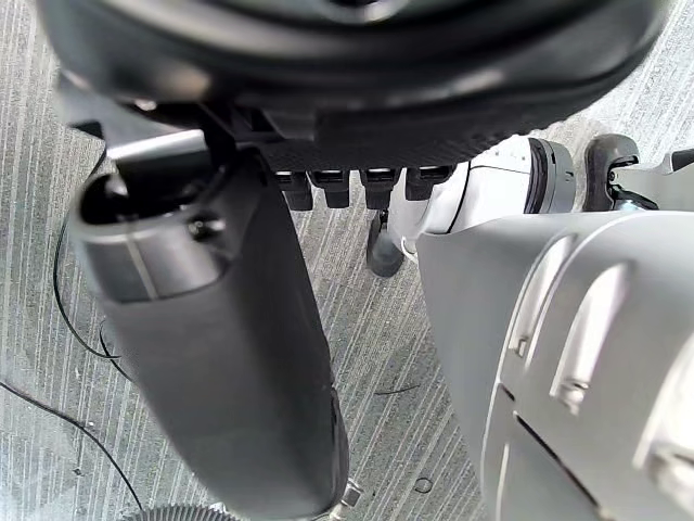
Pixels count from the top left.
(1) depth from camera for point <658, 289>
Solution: 7.6 centimeters
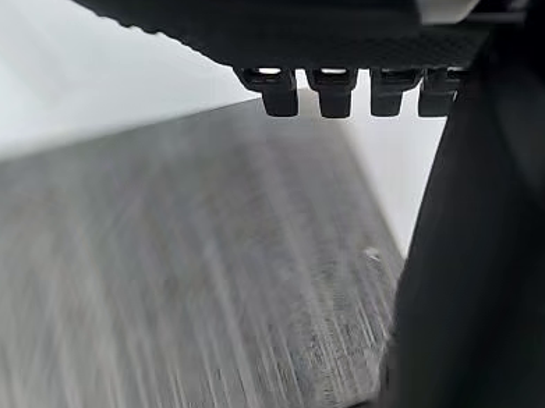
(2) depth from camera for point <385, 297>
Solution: 60.7 centimeters
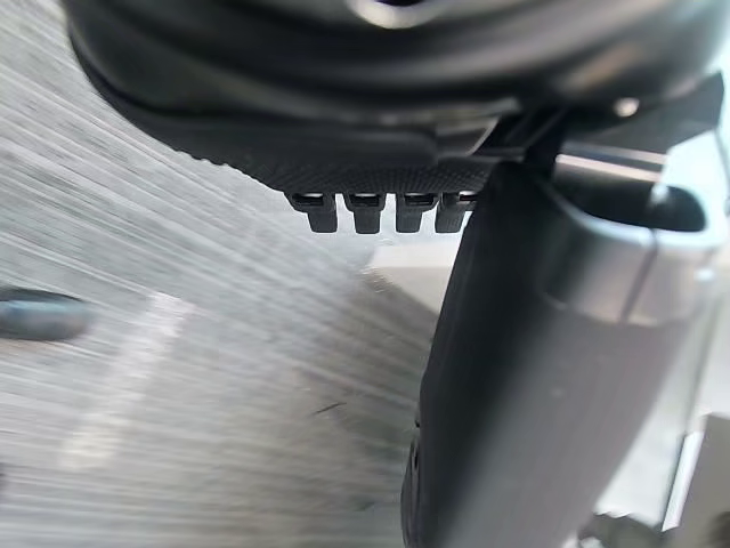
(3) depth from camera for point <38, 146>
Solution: 46.0 centimeters
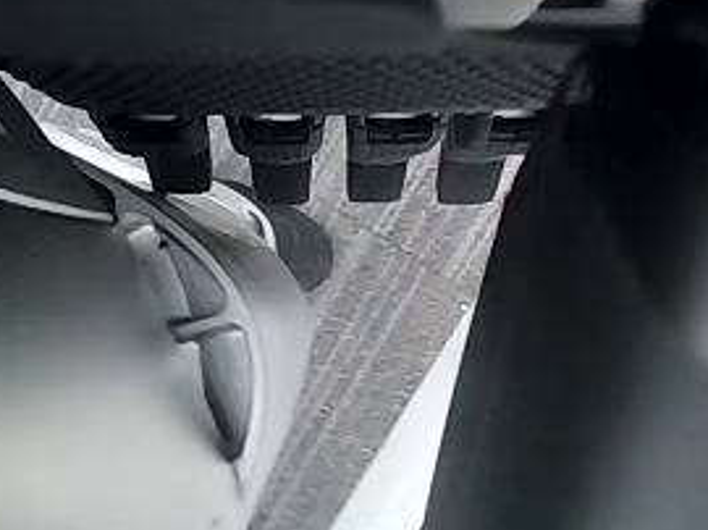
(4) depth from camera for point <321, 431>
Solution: 61.8 centimeters
